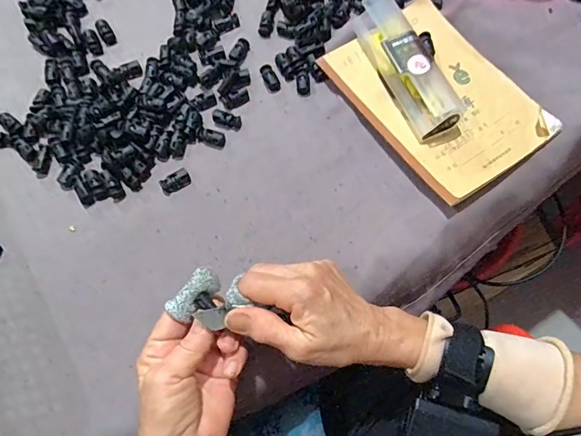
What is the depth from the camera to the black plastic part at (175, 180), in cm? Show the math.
Edge pixels: (161, 189), (189, 174)
True span across the view ~ 3.0 cm
Apparent span = sqrt((189 - 161)**2 + (189 - 174)**2) = 32 px
Focal length ~ 410 px
Depth = focal length * true span / apparent span = 410 * 3.0 / 32 = 38.4 cm
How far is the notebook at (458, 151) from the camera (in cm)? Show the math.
Edge pixels: (349, 40), (485, 187)
True span across the view ~ 19.9 cm
Apparent span = sqrt((485 - 349)**2 + (187 - 40)**2) = 200 px
Depth = focal length * true span / apparent span = 410 * 19.9 / 200 = 40.8 cm
